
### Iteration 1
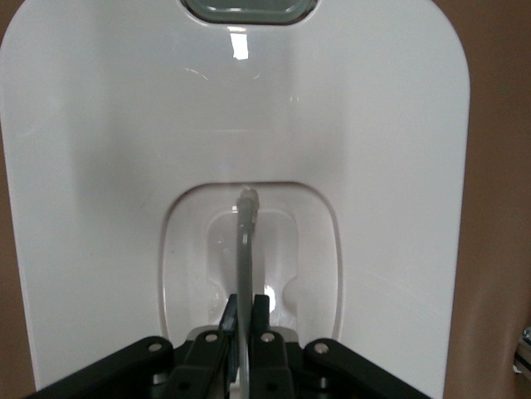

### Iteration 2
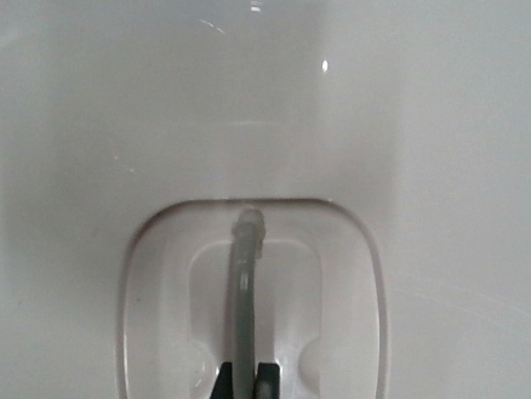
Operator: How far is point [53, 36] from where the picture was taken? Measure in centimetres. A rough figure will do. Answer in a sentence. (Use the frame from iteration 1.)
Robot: The camera's distance to point [53, 36] comes out to 13 cm.
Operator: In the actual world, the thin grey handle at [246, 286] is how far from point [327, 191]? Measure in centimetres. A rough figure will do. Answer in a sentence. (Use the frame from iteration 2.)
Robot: A string stretched from the thin grey handle at [246, 286] to point [327, 191] would measure 4 cm.
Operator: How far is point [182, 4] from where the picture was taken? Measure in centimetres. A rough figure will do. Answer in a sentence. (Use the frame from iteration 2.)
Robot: Along the camera's viewing axis, point [182, 4] is 15 cm out.
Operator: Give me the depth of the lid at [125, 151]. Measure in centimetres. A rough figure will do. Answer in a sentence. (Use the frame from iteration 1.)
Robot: The picture puts the lid at [125, 151] at a depth of 15 cm.
